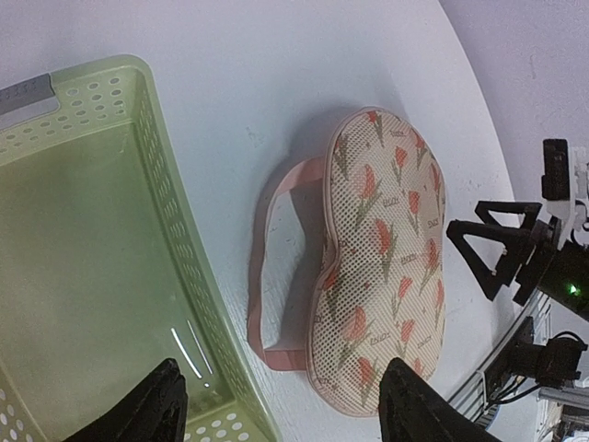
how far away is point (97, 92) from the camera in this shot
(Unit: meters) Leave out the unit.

0.174

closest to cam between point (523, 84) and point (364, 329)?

point (364, 329)

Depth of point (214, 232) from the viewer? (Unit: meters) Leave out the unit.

0.263

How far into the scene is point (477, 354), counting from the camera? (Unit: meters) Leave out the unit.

0.413

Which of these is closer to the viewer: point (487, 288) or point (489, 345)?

point (487, 288)

